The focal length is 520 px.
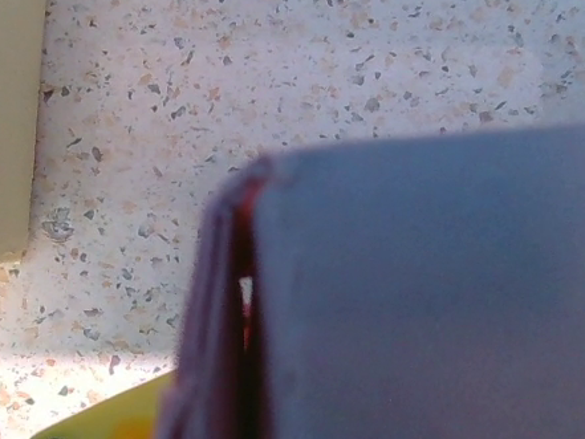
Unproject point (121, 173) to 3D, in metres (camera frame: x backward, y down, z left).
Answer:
(-0.123, -0.011, 0.042)

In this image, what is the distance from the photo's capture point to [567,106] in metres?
0.137

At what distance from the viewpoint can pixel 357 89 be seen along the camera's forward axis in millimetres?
129

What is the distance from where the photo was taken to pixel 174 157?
12.4 centimetres

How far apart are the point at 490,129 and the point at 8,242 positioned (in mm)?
117

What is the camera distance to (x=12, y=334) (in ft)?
0.397

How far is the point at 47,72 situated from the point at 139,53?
0.023 metres

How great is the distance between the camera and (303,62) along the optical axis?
0.418 feet

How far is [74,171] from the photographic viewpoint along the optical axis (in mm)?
121

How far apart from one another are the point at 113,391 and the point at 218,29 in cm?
9.3

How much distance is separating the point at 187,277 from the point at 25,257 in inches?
1.57

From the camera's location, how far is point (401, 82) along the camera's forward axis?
0.131 meters

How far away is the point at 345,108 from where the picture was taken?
12.9cm

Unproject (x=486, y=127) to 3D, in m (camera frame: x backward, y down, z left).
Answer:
(-0.134, -0.023, -0.049)

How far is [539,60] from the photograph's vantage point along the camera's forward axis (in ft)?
0.444

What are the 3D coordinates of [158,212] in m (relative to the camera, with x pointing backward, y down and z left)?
(-0.124, -0.002, 0.033)

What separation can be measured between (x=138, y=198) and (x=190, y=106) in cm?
2.6
